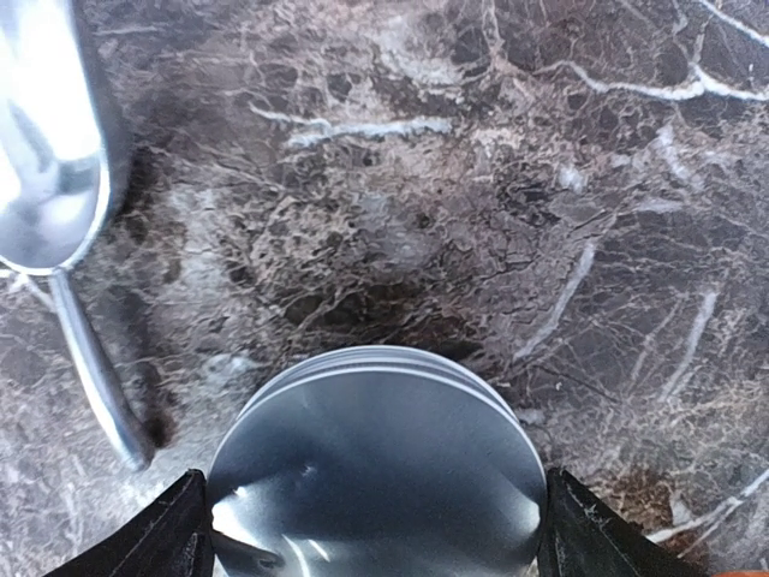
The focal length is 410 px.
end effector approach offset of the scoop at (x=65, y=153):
0.038 meters
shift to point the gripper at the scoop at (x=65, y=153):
0.090 meters left, then 0.083 meters up
